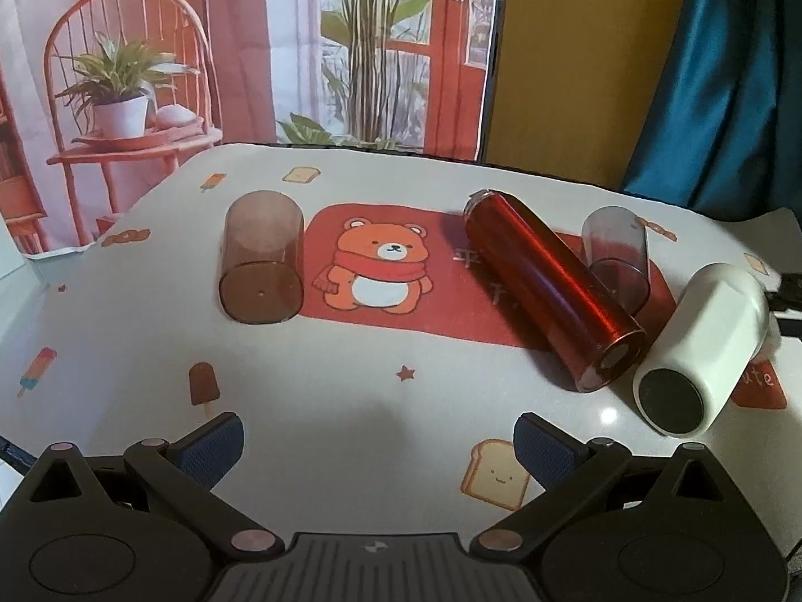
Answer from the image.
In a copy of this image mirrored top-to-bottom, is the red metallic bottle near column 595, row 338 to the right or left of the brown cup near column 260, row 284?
right

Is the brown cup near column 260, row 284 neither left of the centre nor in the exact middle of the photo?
no

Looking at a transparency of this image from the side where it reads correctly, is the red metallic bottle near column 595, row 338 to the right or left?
right

